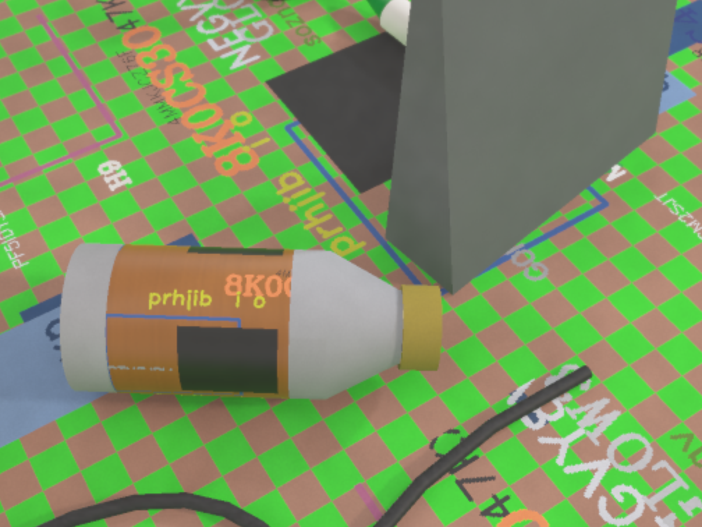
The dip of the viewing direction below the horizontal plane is 54 deg.
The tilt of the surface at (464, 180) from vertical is 12 deg.
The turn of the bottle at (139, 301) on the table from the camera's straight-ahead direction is 88 deg.
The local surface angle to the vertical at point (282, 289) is 83 deg.
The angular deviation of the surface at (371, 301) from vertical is 61 deg.
